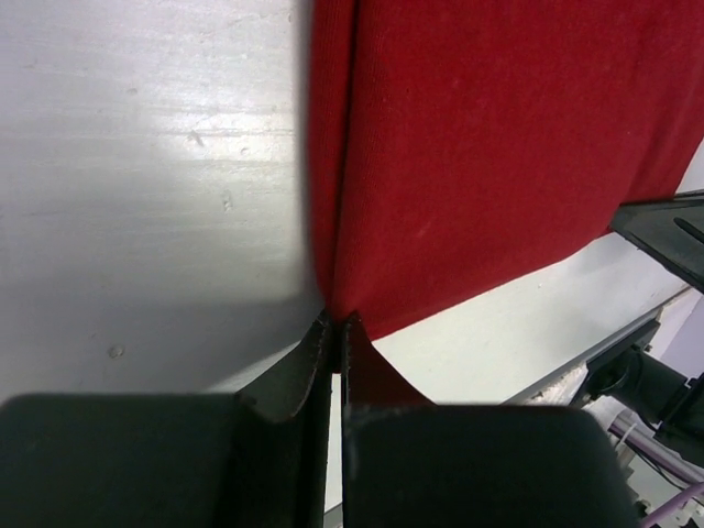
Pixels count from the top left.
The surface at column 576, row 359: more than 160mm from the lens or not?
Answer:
Yep.
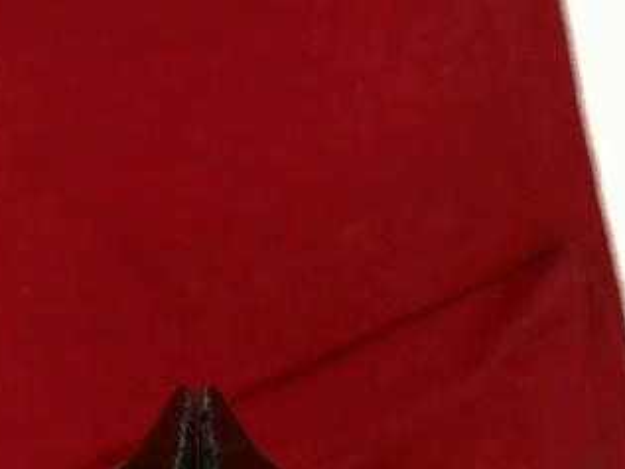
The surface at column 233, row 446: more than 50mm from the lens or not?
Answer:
Yep.
